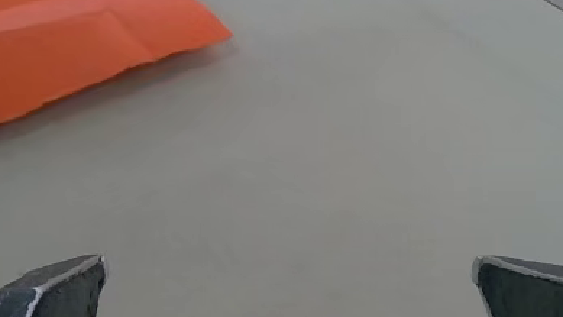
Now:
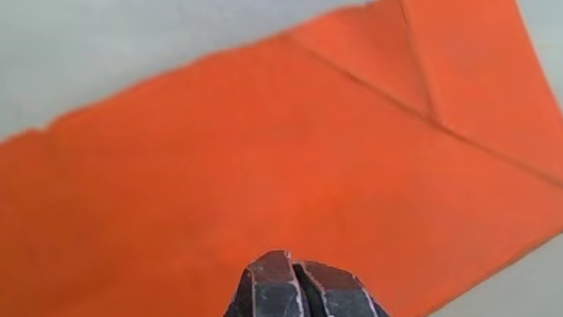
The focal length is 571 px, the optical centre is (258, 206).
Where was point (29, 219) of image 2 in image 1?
out of view
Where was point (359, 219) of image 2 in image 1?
out of view
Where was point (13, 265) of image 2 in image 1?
out of view
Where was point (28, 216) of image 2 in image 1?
out of view
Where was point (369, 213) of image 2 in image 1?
out of view
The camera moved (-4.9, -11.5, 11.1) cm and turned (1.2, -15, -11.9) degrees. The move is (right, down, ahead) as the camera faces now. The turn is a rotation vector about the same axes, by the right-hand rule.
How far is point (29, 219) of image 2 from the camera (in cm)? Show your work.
In image 1: out of view, so can't triangulate
Estimated depth ~ 14.2 cm
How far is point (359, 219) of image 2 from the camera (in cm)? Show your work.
In image 1: out of view, so can't triangulate
Estimated depth ~ 14.7 cm
